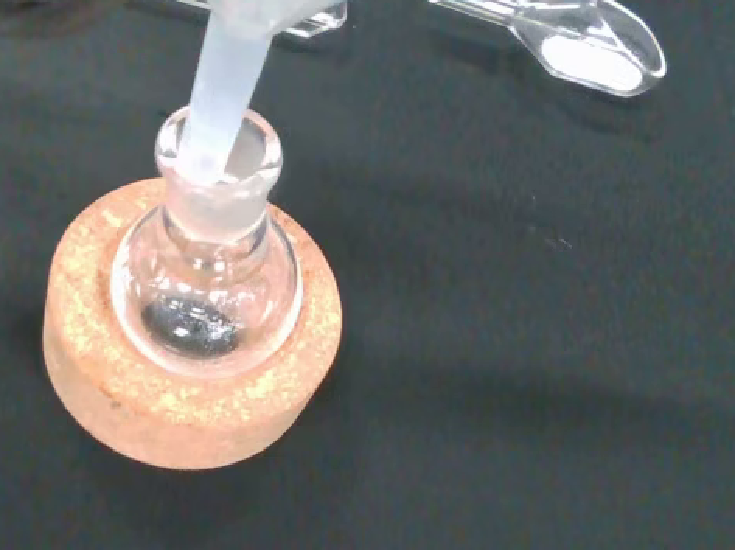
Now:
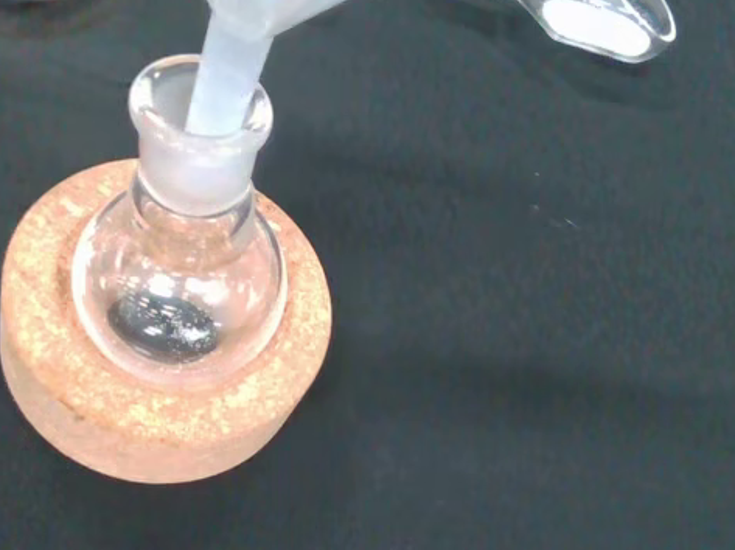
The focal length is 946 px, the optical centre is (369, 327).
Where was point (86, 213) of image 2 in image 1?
[124, 224]
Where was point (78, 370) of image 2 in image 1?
[116, 362]
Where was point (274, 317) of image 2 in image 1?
[289, 320]
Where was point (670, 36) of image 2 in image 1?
[660, 72]
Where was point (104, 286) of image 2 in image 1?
[139, 290]
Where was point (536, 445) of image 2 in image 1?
[530, 445]
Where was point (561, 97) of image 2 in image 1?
[558, 127]
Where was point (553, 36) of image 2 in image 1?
[551, 72]
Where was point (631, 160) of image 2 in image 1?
[623, 186]
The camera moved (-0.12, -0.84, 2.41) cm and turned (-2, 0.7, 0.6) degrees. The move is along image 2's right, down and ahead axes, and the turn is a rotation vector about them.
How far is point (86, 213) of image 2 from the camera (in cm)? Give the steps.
Same point in image 1: (124, 224)
Lens distortion: small
Corrected for the turn = (124, 224) rotated by (2, -0.7, -0.6) degrees = (109, 193)
Disparity in x = 109 - 86 = 23 px
Pixels from centre = 109 - 369 = -260 px
Depth = (focal length · move right - pixels from centre · move ahead) / disparity = (946 · (-0.12) - (-260) · 2.41) / 23 = (-113.52 - (-626.6)) / 23 = 513.08 / 23 = 22.3 cm
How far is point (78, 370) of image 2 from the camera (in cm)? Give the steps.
Same point in image 1: (116, 362)
Lens distortion: small
Corrected for the turn = (116, 362) rotated by (2, -0.7, -0.6) degrees = (104, 332)
Disparity in y = 332 - 370 = -38 px
Pixels from centre = 332 - 327 = 5 px
Depth = (focal length · move down - pixels from centre · move ahead) / disparity = (946 · (-0.84) - 5 · 2.41) / (-38) = (-794.64 - 12.05) / (-38) = -806.69 / (-38) = 21.2 cm
